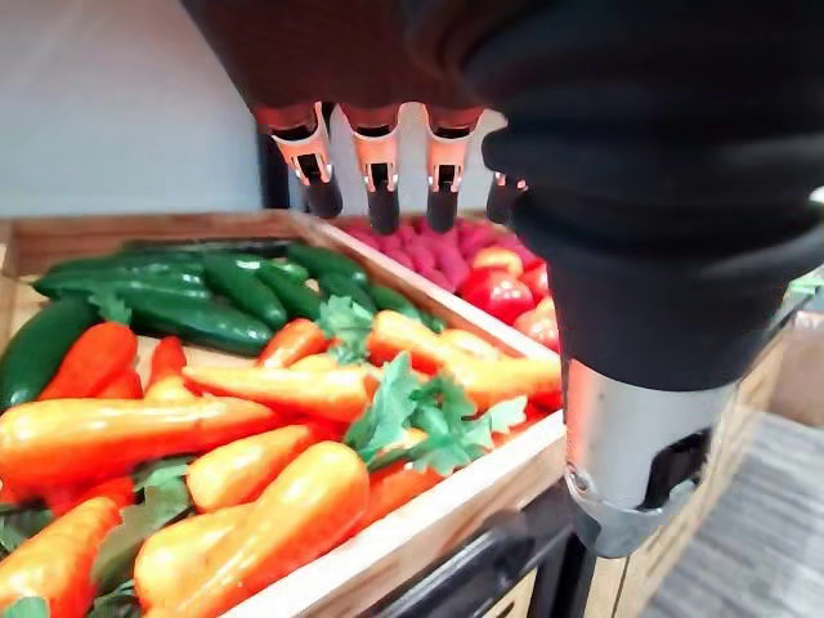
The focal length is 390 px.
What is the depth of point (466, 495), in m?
0.179
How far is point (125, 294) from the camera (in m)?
0.325
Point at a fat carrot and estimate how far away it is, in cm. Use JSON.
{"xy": [287, 340], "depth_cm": 30.6}
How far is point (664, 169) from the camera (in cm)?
4.0
